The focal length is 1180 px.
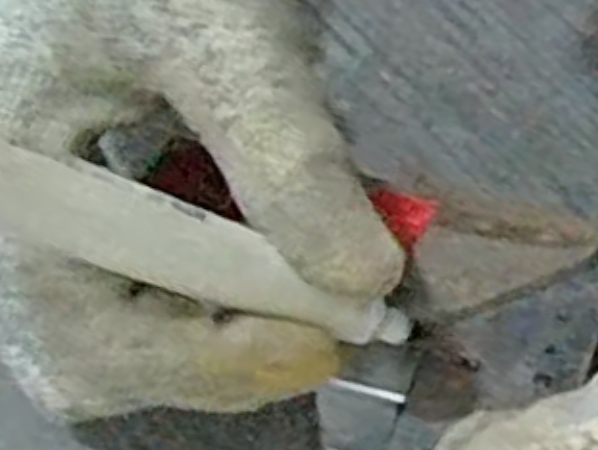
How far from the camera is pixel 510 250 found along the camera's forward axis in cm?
28.2

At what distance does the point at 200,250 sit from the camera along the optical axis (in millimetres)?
220

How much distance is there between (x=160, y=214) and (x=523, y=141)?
0.175 meters

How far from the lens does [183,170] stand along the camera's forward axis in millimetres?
235

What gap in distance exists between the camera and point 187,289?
220 millimetres

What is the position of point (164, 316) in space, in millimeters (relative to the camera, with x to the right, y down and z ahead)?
(-25, 17, 217)

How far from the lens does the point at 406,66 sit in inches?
15.17

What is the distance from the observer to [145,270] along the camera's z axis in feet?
0.705

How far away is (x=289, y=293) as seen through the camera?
231 millimetres

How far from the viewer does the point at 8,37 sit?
0.226 meters

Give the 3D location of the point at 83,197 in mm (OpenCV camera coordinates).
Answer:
(-37, -5, 203)

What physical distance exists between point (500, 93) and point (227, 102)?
16.4 cm

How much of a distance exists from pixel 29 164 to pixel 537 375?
0.126 metres

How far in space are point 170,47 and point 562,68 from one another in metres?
0.182

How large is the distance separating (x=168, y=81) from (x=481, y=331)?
3.63 inches

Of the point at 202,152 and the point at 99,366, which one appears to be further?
the point at 202,152

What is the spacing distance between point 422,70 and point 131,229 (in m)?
0.193

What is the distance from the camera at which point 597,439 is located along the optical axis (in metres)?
0.209

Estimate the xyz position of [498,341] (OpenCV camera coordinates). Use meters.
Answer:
(0.045, 0.026, 0.267)
